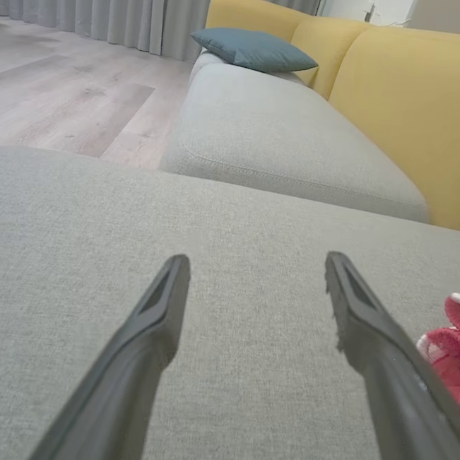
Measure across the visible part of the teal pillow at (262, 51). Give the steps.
Real size: about 64.6 cm
Edges: (192, 33), (316, 65)
Size in the image = sqrt((316 - 192)^2 + (65 - 33)^2) = 128 px
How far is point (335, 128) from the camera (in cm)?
93.0
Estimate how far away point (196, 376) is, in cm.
20.7
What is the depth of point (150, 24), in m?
3.193
